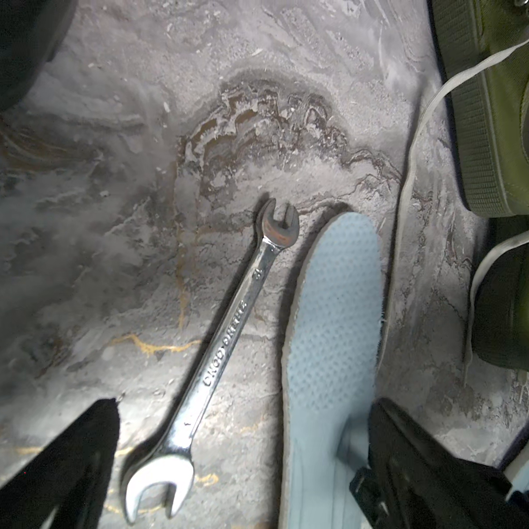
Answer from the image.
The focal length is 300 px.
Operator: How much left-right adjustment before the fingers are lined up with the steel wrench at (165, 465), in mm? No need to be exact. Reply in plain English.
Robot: Something like 35 mm left.
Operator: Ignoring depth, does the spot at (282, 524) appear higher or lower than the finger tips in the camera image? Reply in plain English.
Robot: In the camera image, the spot at (282, 524) appears lower than the finger tips.
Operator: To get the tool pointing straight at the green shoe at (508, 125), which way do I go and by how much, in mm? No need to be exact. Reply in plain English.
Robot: Slide 211 mm right and 65 mm up.
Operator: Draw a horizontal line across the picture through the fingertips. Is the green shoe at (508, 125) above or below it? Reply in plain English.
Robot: The green shoe at (508, 125) appears above the fingertips in the picture.
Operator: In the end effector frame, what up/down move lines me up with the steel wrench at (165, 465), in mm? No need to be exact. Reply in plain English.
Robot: Go 48 mm down.
